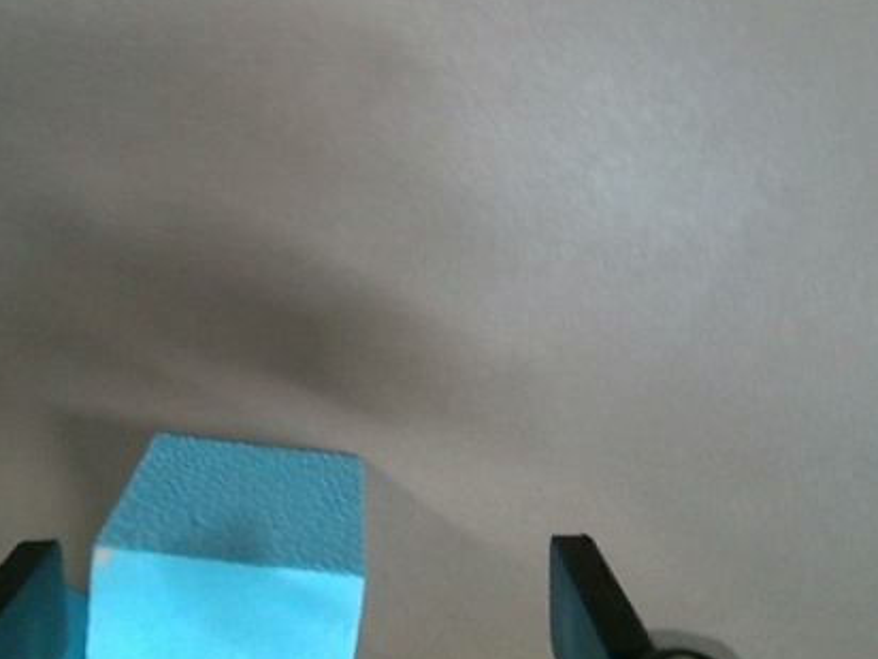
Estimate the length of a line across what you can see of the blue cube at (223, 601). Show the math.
True span ~ 6.0 cm
Opposite edges: (89, 592), (361, 611)
Span in pixels = sqrt((361 - 89)**2 + (611 - 592)**2) = 273 px
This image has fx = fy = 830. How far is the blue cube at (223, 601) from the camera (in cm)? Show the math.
Depth = focal length * true span / span in pixels = 830 * 6.0 / 273 = 18.2 cm
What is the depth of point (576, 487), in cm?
23.5
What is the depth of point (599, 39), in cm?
21.3
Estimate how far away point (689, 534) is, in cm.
23.8
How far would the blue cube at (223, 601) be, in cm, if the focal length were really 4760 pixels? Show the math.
Depth = focal length * true span / span in pixels = 4760 * 6.0 / 273 = 104.6 cm
